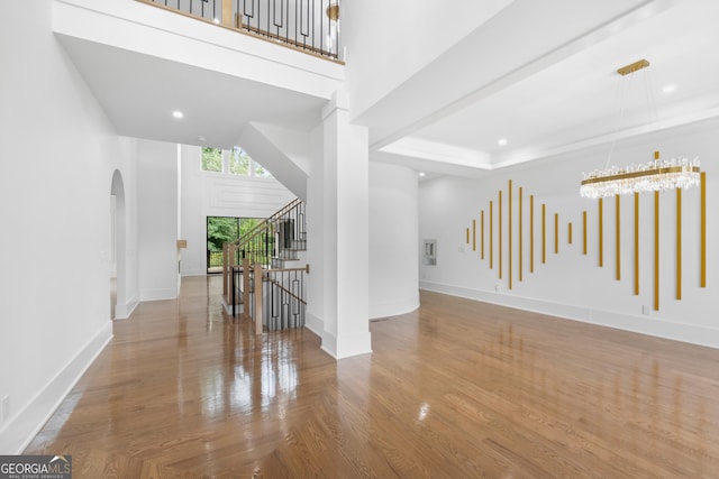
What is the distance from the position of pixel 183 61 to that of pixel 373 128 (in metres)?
2.19

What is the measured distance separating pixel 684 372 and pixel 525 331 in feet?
5.96

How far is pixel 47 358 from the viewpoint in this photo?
98.3 inches

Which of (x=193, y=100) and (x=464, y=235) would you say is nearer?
(x=193, y=100)

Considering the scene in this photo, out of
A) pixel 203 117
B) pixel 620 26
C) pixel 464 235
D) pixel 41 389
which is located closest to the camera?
pixel 620 26

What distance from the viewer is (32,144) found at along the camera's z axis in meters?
2.27

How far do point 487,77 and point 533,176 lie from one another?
446cm

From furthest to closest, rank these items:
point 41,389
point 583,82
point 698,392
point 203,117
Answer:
point 203,117
point 583,82
point 698,392
point 41,389

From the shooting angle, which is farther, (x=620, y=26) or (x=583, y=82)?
(x=583, y=82)

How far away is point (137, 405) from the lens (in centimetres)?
265

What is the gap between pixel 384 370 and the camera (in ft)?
11.2

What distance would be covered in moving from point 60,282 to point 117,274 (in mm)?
3009

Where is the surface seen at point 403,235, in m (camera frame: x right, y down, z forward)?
(0.90, -0.09, 6.32)

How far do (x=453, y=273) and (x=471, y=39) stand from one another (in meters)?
6.57

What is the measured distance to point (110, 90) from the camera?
3.59 m

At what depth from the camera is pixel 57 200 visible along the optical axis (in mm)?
2691

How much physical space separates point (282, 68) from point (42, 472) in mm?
3846

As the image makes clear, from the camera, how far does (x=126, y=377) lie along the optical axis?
318 cm

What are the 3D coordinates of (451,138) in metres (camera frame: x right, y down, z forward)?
(1.65, -1.83, 5.62)

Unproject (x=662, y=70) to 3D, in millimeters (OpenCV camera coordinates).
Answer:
(3268, -1831, 3355)

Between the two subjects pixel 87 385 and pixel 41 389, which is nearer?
pixel 41 389

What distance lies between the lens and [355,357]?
3811 millimetres

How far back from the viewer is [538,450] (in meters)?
2.10
